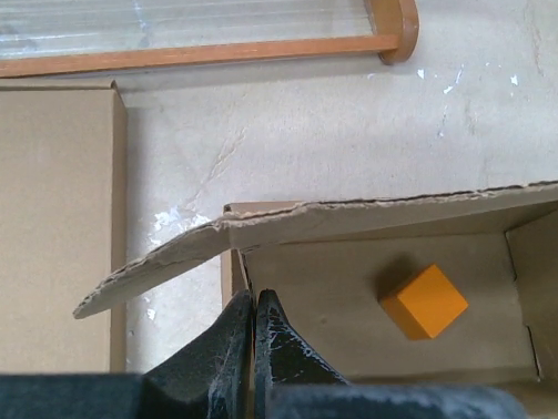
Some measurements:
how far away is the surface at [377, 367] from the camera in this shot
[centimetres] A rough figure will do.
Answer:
Around 23 cm.
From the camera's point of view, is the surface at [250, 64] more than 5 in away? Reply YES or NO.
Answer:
YES
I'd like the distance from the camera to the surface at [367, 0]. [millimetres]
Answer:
I'd estimate 313 mm.
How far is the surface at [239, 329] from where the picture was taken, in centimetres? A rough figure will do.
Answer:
It's 10 cm away.
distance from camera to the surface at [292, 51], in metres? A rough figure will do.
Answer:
Approximately 0.26 m.
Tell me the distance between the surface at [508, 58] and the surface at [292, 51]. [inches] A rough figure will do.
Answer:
~7 in
